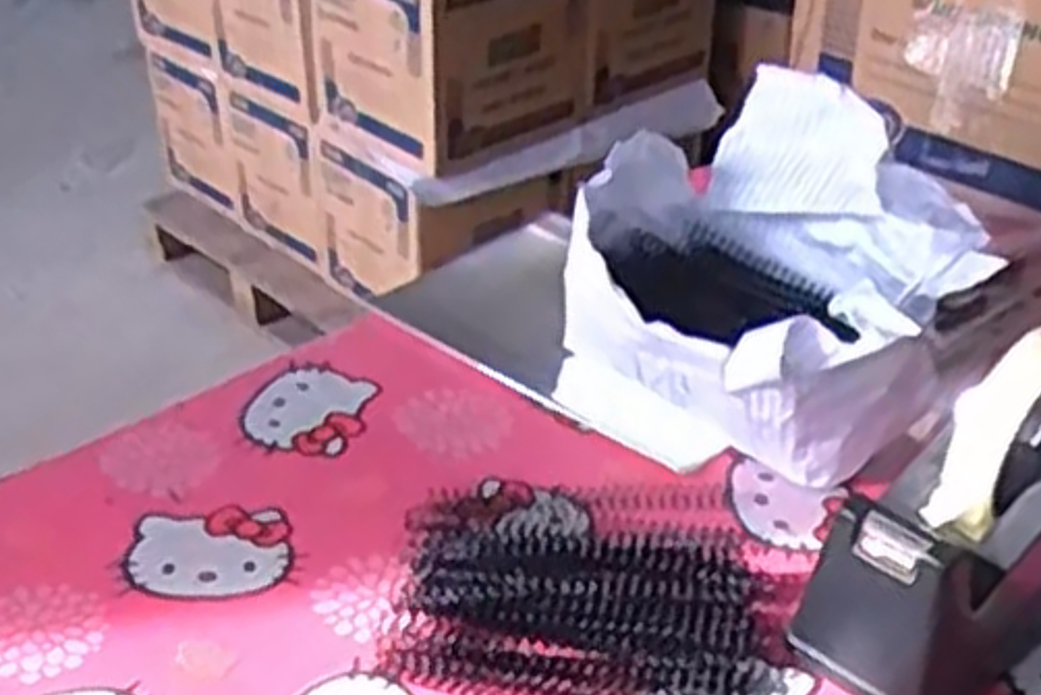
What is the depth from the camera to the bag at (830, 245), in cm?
75.5
